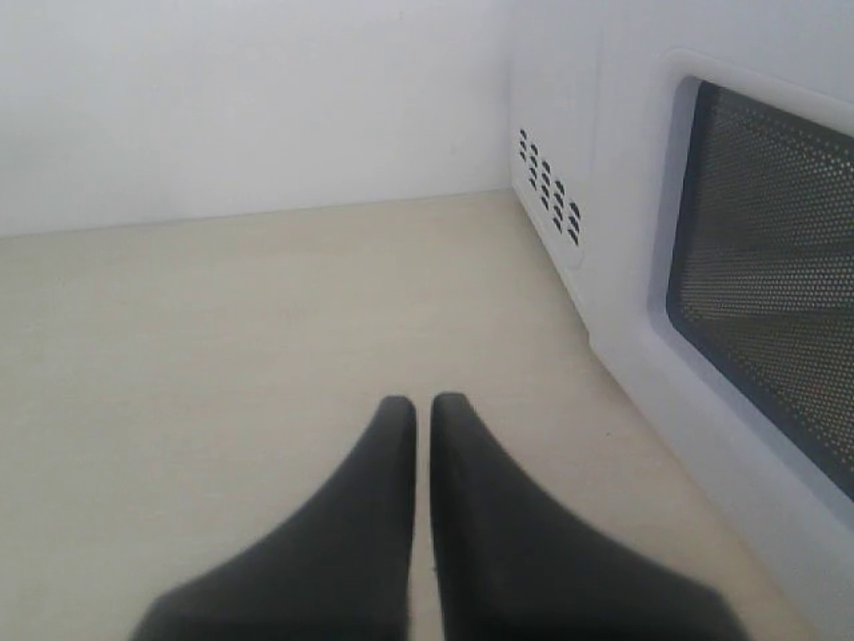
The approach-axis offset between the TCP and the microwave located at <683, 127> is 20.5 centimeters.
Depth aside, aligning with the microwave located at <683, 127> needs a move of 11.6 centimeters to the right and 3.6 centimeters up.
